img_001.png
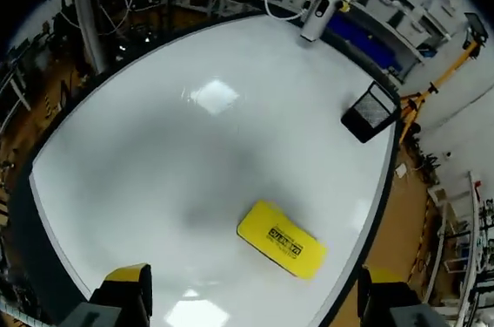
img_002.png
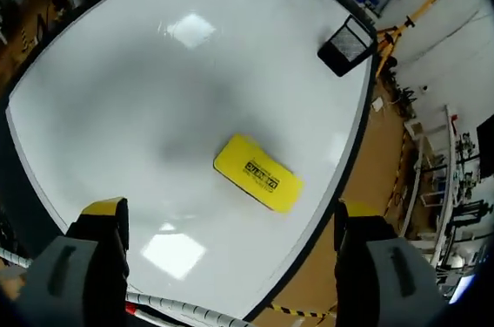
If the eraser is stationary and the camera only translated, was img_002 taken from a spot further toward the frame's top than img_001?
No.
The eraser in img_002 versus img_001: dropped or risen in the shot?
Risen.
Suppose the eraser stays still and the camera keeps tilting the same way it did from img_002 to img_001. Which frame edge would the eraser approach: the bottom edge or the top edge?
The bottom edge.
